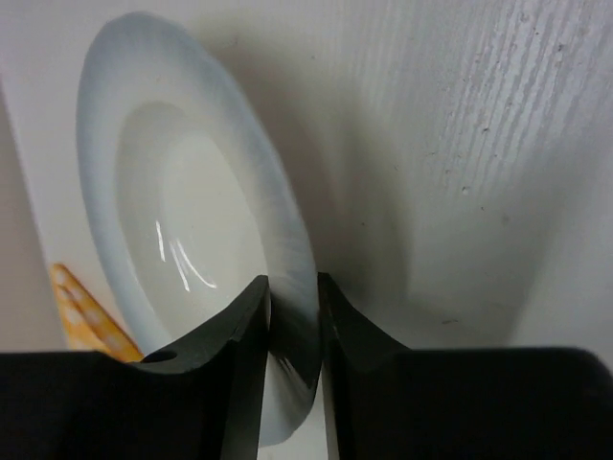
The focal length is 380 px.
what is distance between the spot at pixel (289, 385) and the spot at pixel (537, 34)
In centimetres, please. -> Around 12.8 centimeters.
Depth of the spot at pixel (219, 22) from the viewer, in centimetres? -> Around 15.8 centimeters.
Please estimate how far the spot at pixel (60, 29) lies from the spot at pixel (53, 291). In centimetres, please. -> Around 41.6 centimeters.
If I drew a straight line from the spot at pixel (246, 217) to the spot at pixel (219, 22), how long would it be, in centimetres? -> Around 8.3 centimeters.
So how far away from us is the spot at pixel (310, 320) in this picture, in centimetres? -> Around 12.4 centimeters.
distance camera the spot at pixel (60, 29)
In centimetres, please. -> Around 28.3 centimeters.
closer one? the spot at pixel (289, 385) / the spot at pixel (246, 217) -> The spot at pixel (289, 385).
